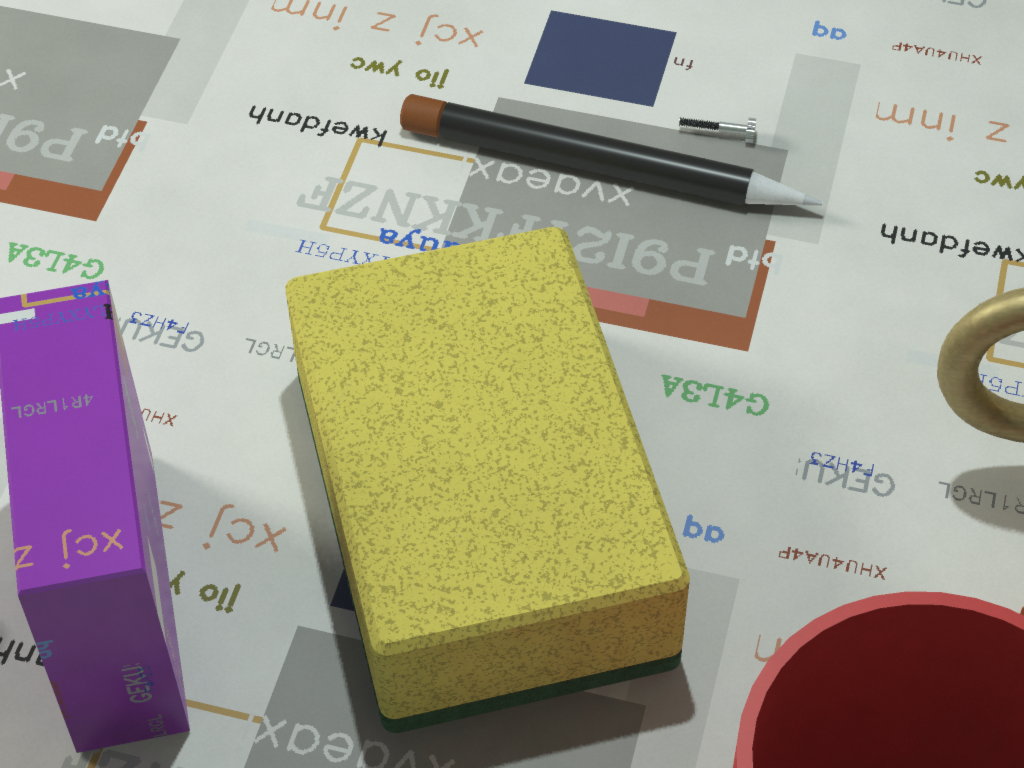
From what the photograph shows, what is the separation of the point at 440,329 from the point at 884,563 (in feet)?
0.413

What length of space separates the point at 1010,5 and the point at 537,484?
257 millimetres

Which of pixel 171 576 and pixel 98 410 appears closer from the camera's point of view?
pixel 98 410

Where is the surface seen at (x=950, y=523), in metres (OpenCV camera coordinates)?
(0.111, 0.035, 0.531)

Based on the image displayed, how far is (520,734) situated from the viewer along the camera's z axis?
49.6 cm

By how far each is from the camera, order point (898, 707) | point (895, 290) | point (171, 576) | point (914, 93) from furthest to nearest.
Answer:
point (914, 93) → point (895, 290) → point (171, 576) → point (898, 707)

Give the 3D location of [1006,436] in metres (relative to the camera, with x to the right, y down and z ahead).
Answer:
(0.124, 0.013, 0.522)

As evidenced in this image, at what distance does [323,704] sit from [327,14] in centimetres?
24.1

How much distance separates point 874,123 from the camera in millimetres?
617

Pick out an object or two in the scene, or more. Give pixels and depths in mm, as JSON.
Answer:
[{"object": "sponge", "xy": [485, 479], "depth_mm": 492}, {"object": "bolt", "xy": [723, 127], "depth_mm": 610}]

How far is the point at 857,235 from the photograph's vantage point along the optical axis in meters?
0.590

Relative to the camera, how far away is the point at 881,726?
0.454m

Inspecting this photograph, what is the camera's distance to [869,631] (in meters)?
0.420

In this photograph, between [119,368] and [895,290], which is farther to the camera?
[895,290]

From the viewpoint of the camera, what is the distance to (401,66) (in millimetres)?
633

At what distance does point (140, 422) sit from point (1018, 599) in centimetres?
22.2

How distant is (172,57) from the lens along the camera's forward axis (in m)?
0.636

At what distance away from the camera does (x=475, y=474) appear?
1.618 feet
